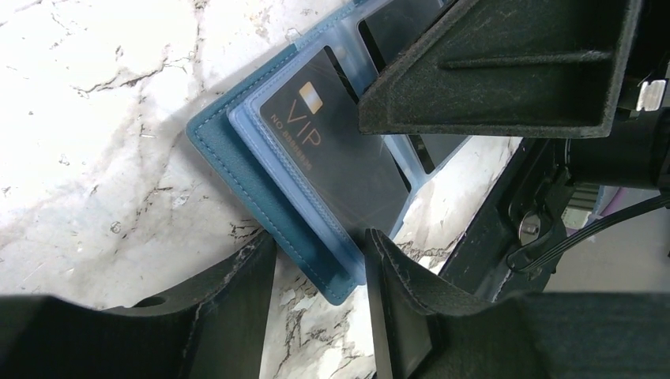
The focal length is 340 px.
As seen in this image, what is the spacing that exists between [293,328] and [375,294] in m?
0.067

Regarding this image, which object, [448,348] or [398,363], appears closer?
[448,348]

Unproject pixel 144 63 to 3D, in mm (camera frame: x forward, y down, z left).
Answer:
(118, -45, 67)

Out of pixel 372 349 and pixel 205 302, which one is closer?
pixel 205 302

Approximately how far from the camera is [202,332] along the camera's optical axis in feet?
0.216

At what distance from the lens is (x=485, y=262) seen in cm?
25.0

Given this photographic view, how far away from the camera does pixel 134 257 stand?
12.4 centimetres

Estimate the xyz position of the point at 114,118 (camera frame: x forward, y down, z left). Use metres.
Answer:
(0.115, -0.026, 0.076)

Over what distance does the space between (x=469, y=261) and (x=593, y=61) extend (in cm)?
16.2

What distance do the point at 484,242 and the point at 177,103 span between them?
0.216 meters

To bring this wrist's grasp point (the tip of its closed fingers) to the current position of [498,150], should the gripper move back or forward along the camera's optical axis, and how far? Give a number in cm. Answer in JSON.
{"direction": "forward", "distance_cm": 9.2}

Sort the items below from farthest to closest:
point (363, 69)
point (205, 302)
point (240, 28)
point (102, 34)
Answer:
point (363, 69) > point (240, 28) > point (102, 34) > point (205, 302)

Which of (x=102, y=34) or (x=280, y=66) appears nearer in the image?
(x=102, y=34)

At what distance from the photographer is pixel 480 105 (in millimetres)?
123

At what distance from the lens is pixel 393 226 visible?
0.565ft

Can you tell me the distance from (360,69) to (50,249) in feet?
0.442

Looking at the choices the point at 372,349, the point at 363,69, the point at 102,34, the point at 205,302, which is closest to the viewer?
the point at 205,302

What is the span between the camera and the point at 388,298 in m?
0.093

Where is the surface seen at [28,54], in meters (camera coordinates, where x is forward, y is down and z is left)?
(0.101, -0.041, 0.093)

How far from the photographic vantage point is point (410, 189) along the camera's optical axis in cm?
17.7

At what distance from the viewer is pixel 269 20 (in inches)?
5.49

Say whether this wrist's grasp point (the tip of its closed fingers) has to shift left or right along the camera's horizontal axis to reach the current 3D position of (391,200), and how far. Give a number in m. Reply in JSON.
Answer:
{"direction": "right", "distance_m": 0.033}

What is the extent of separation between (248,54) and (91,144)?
6.5 cm

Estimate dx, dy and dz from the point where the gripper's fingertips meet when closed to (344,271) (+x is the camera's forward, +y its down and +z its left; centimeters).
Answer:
(0.8, 1.7, -1.0)

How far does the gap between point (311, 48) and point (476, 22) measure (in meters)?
0.063

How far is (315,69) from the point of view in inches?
5.49

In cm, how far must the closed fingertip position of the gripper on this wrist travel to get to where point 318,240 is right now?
0.3
